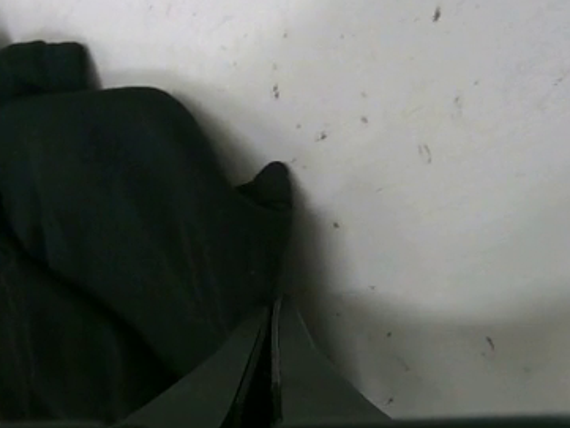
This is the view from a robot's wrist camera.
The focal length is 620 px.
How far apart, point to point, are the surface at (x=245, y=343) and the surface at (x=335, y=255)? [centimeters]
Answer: 5.7 cm
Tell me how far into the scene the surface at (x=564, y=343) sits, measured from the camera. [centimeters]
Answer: 12.2 cm
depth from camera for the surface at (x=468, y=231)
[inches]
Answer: 5.3 in
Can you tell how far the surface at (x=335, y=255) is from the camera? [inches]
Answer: 6.4 in
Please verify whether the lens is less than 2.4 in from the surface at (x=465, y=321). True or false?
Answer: false
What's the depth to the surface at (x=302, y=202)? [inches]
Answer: 6.7 in
